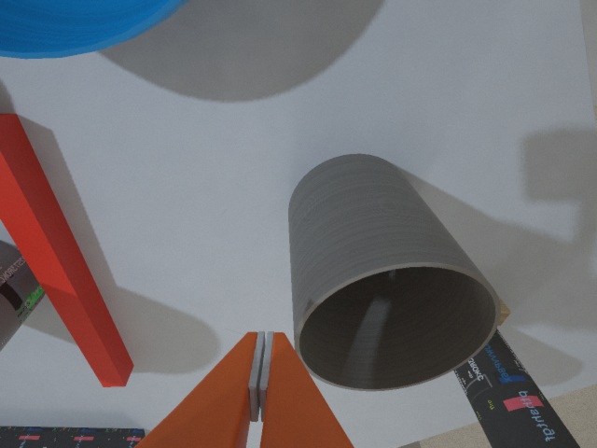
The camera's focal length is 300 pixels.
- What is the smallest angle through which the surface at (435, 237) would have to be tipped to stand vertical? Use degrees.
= 0
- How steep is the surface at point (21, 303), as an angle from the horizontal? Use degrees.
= 89
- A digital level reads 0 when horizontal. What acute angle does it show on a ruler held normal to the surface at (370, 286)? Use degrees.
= 0
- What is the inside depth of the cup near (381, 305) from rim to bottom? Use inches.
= 4.0
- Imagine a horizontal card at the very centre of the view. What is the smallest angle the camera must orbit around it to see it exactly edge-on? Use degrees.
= 56
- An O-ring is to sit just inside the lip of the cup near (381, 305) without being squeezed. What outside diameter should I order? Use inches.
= 3.3
